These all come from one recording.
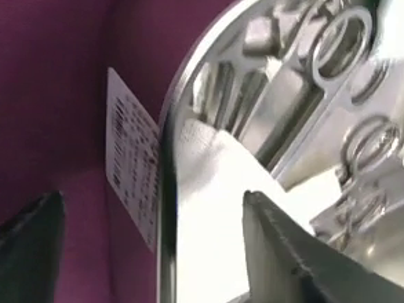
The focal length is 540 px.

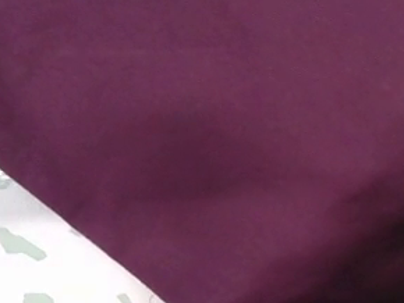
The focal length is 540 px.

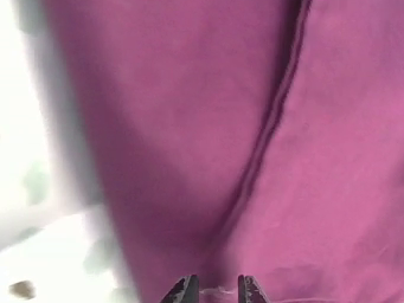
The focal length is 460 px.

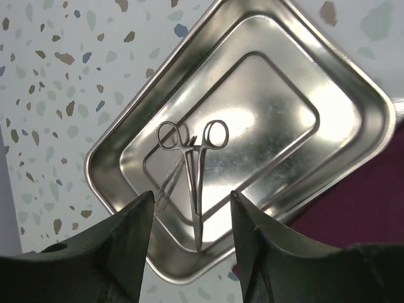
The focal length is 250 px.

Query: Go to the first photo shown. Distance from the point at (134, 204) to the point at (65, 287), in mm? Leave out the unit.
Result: 55
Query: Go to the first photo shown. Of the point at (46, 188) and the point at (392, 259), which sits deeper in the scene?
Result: point at (392, 259)
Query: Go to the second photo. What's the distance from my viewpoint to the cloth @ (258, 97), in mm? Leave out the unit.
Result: 183
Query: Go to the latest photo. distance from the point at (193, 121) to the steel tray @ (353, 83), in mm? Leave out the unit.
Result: 141
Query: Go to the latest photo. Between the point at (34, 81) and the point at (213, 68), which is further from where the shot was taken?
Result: point at (34, 81)
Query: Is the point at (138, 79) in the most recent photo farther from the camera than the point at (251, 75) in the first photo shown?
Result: Yes.
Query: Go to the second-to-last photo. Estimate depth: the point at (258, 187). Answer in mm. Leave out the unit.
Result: 178
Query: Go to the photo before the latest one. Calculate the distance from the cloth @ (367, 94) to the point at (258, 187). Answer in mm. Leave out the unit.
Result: 74
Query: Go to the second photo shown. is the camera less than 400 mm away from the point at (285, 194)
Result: Yes.
